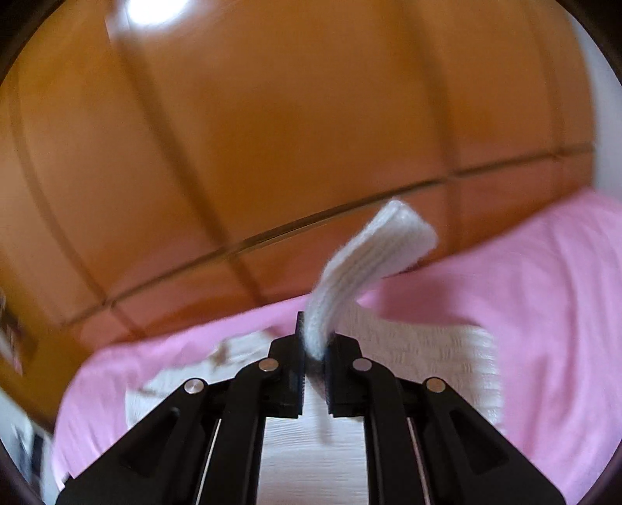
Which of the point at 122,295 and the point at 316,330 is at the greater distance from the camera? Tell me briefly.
It would be the point at 122,295.
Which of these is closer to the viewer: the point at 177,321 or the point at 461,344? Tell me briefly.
The point at 461,344 is nearer.
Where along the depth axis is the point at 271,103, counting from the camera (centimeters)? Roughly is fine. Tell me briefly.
Around 27 centimeters.
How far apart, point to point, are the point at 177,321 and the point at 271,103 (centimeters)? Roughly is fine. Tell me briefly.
Straight line: 50 centimeters.
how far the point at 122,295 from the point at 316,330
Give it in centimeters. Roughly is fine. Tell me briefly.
57 centimeters
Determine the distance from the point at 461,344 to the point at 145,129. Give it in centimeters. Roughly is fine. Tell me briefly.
approx 55 centimeters
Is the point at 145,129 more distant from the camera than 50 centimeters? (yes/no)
No.
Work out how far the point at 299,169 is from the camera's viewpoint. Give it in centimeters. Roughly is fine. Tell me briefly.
I'd say 33 centimeters.
